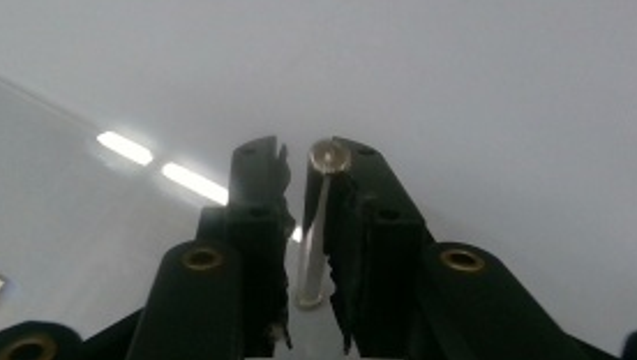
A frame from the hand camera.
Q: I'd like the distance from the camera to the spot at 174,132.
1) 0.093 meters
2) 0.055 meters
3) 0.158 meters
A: 3
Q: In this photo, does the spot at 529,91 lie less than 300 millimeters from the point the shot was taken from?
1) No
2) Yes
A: 2
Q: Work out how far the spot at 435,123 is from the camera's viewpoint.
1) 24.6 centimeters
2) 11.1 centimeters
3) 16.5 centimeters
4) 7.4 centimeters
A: 3
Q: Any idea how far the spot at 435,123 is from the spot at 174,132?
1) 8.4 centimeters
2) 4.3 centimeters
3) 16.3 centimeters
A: 1
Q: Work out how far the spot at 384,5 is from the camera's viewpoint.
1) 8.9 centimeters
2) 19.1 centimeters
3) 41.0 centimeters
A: 2
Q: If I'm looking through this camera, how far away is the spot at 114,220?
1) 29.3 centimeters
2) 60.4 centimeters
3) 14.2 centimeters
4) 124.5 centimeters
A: 3
